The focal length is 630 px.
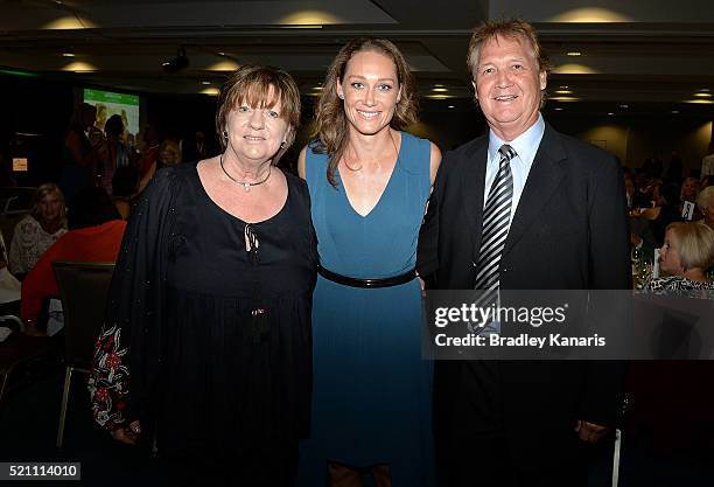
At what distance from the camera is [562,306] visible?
6.11ft

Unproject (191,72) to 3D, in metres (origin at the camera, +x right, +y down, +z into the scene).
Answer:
(-3.76, -3.88, 14.28)

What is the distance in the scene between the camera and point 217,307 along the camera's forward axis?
6.02 ft

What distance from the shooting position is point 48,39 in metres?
10.2

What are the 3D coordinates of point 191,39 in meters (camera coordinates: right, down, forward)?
(-2.62, -3.24, 9.95)

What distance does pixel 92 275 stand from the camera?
337 centimetres

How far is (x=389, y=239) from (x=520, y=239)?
48 centimetres

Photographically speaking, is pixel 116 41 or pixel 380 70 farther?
pixel 116 41

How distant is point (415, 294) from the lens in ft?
7.13

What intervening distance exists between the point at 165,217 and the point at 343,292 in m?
0.65

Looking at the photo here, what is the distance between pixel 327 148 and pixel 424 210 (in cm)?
43

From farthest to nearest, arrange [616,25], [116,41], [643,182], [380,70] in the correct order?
1. [643,182]
2. [116,41]
3. [616,25]
4. [380,70]

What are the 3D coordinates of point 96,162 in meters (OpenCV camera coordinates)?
(-3.00, -0.93, 7.21)

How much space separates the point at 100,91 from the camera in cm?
1702

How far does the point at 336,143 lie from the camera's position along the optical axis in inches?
90.5

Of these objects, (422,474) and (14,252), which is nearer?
(422,474)

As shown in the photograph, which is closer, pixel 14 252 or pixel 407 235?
pixel 407 235

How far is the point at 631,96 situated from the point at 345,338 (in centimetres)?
1720

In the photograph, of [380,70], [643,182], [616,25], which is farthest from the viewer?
[643,182]

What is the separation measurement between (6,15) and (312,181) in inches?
375

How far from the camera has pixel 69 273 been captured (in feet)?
11.1

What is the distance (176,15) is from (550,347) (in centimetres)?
822

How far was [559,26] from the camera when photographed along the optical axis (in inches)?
311
